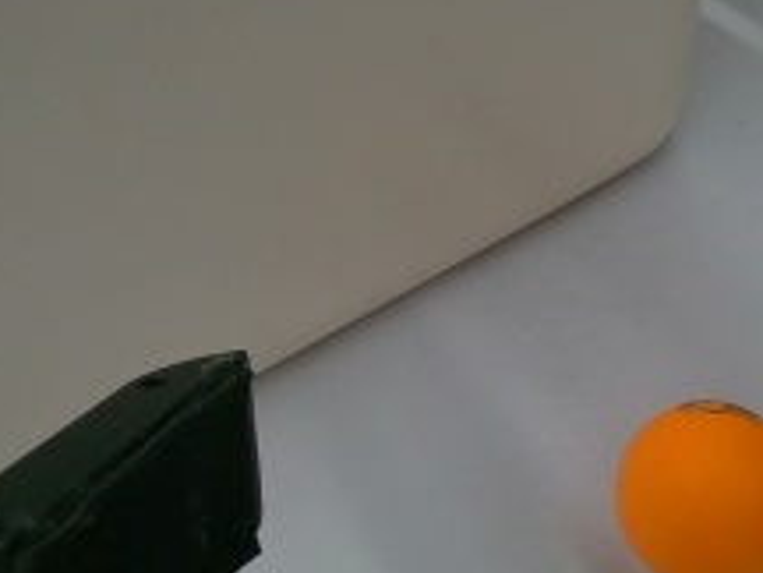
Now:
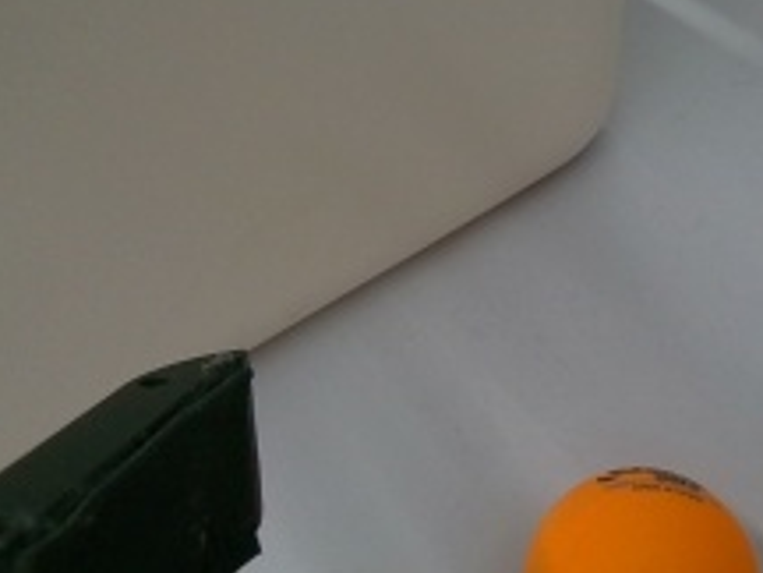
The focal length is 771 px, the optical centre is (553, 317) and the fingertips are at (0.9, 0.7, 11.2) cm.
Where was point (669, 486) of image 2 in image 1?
[736, 413]
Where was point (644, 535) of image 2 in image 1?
[715, 448]
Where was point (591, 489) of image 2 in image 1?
[672, 415]
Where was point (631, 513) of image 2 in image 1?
[705, 431]
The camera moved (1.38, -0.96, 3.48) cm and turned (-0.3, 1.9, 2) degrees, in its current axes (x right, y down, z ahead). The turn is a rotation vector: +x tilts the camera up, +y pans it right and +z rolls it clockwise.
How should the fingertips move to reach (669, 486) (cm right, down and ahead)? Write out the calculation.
In image 1: (736, 413)
Lens distortion: small
Corrected for the turn = (736, 413) rotated by (0.3, -1.9, -2) degrees = (712, 402)
Disparity in y = 402 − 486 = -84 px
Pixels from centre = 402 − 317 = 85 px
Depth = (focal length × move down − pixels from centre × move ahead) / disparity = (771 × (-0.96) − 85 × 3.48) / (-84) = (-740.16 − 295.8) / (-84) = -1035.96 / (-84) = 12.3 cm
Right of the camera = (x − centre x) × depth / focal length = (669 − 553) × 12.3 / 771 = 1.9 cm
Down from the camera = (y − centre y) × depth / focal length = (486 − 317) × 12.3 / 771 = 2.7 cm
Offset = (right, down, depth) − fingertips = (1.9, 2.7, 12.3) − (0.9, 0.7, 11.2) = (1.0, 2.0, 1.1) cm
Between the fingers? no
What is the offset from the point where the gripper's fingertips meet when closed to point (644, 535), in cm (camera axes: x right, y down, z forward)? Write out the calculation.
In image 1: (715, 448)
Lens distortion: small
Corrected for the turn = (715, 448) rotated by (0.3, -1.9, -2) degrees = (693, 438)
Disparity in y = 438 − 535 = -97 px
Pixels from centre = 438 − 317 = 121 px
Depth = (focal length × move down − pixels from centre × move ahead) / disparity = (771 × (-0.96) − 121 × 3.48) / (-97) = (-740.16 − 421.08) / (-97) = -1161.24 / (-97) = 12.0 cm
Right of the camera = (x − centre x) × depth / focal length = (644 − 553) × 12.0 / 771 = 1.4 cm
Down from the camera = (y − centre y) × depth / focal length = (535 − 317) × 12.0 / 771 = 3.4 cm
Offset = (right, down, depth) − fingertips = (1.4, 3.4, 12.0) − (0.9, 0.7, 11.2) = (0.5, 2.7, 0.8) cm
Between the fingers? no
